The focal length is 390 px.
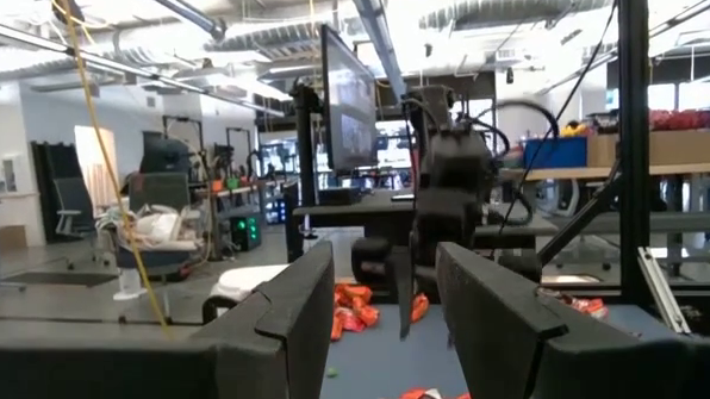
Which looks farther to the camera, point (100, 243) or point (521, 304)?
point (100, 243)

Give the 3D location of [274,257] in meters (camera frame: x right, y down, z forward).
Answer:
(-0.945, 0.684, 4.536)

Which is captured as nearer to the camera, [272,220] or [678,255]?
[678,255]

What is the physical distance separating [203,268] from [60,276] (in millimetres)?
1625

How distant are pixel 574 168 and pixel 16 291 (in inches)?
200.07

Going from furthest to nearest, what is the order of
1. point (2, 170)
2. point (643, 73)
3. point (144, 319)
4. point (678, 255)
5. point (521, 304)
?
point (2, 170), point (144, 319), point (678, 255), point (643, 73), point (521, 304)

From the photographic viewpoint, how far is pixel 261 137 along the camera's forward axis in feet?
18.909

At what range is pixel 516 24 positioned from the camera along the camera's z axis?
412.9cm

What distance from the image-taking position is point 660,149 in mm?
1873

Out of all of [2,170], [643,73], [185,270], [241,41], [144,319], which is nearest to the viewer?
[643,73]

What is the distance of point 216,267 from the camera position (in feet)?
14.149

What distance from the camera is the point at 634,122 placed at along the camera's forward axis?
0.671 meters

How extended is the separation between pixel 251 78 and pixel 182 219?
112.84 inches

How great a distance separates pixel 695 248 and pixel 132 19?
5.601 metres

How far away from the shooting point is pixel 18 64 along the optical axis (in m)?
4.733

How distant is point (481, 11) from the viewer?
4.035 m

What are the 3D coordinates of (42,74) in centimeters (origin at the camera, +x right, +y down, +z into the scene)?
(-404.0, -161.7, 491.5)

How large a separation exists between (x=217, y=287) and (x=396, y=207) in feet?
3.576

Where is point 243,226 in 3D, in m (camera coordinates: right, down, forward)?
(-1.490, 0.365, 5.158)

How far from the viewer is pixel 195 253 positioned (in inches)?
127.26

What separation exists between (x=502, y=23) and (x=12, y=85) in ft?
20.486

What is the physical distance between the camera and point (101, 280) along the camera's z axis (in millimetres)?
4122

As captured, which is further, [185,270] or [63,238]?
[63,238]
